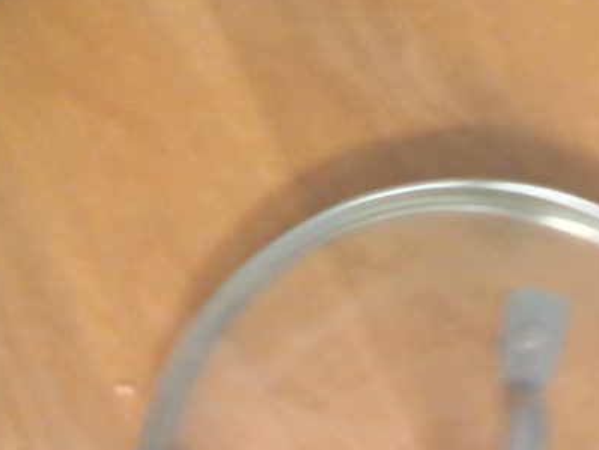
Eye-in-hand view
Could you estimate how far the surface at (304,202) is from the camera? 235 millimeters
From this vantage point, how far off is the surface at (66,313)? 235 millimeters
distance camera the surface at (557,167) 231 millimeters
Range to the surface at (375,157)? 236 millimeters
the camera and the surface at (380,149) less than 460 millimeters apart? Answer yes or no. yes
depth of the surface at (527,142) 233 millimeters
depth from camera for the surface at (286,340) 228 millimeters
